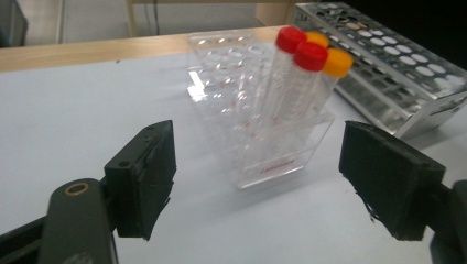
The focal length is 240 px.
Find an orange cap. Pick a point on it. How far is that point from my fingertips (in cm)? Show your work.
Where the fingertips would meet: at (254, 136), depth ≈ 11.2 cm
Orange cap: at (339, 62), depth ≈ 15.8 cm
Forward = object depth - fingertip depth = 15.8 - 11.2 = 4.6 cm
Right of the fingertips ≈ 6.1 cm
Down from the fingertips ≈ -4.8 cm
Straight-line distance = √(forward² + right² + down²) = √(4.6² + 6.1² + (-4.8)²) = 9.0 cm
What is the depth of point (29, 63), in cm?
33.2
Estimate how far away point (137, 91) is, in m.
0.292
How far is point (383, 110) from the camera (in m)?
0.287
